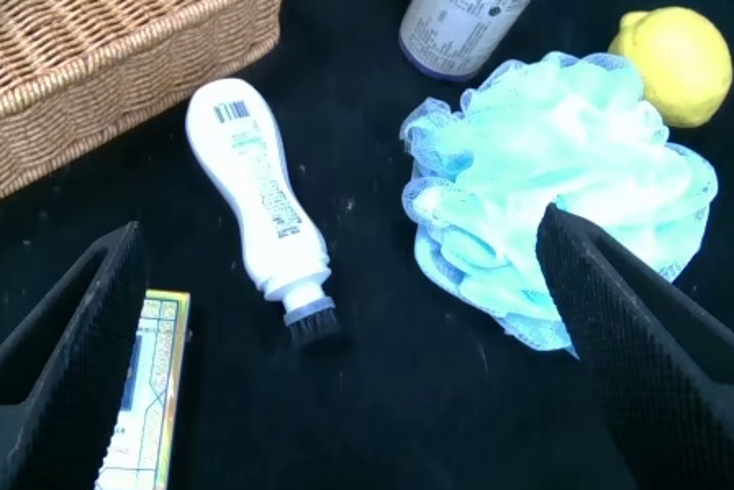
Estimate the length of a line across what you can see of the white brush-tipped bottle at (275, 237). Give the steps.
Real size ≈ 14.7 cm
Edges: (212, 82), (316, 337)
Size in the image = √((316 - 212)² + (337 - 82)²) = 275 px
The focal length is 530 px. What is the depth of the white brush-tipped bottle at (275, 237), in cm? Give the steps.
Depth = focal length × real size / size in the image = 530 × 14.7 / 275 = 28.3 cm
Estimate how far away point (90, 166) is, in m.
0.30
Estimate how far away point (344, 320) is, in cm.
28.9
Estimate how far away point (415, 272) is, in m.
0.31
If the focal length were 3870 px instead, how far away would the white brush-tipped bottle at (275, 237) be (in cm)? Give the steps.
Depth = focal length × real size / size in the image = 3870 × 14.7 / 275 = 206.9 cm
